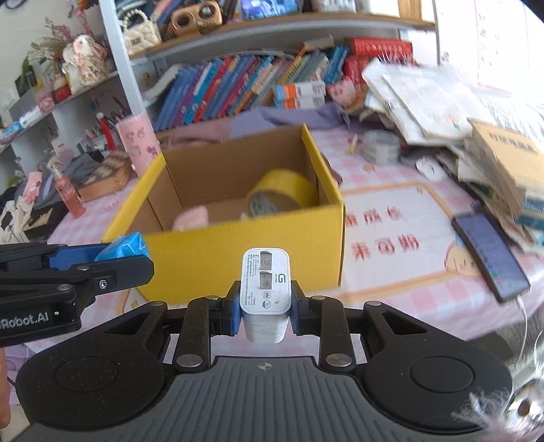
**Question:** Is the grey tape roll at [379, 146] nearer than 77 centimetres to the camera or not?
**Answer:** yes

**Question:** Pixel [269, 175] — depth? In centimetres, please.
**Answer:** 32.8 centimetres

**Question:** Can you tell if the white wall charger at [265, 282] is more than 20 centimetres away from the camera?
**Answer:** no

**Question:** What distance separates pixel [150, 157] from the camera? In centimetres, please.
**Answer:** 57.2 centimetres

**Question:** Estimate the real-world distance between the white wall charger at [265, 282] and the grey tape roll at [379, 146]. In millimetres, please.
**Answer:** 428 millimetres

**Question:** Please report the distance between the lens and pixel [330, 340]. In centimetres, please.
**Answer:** 6.6 centimetres

